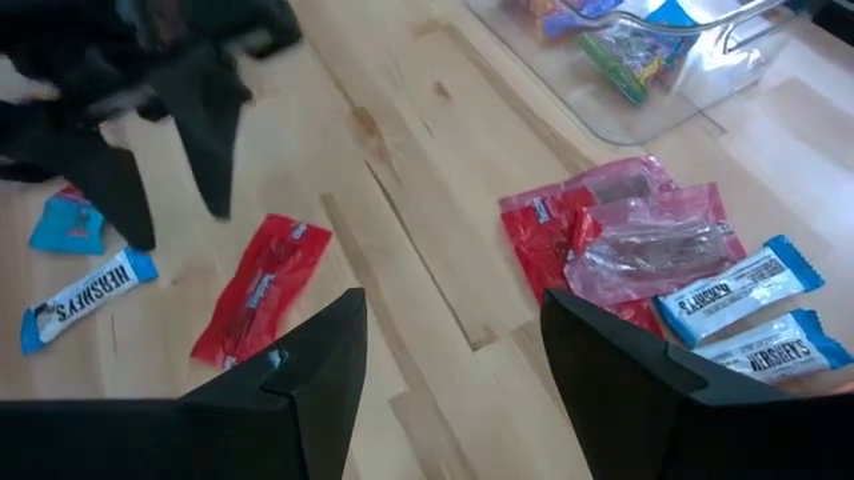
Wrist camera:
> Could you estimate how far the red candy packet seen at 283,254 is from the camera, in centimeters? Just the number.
30.3
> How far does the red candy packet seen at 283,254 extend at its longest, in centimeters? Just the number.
10.9
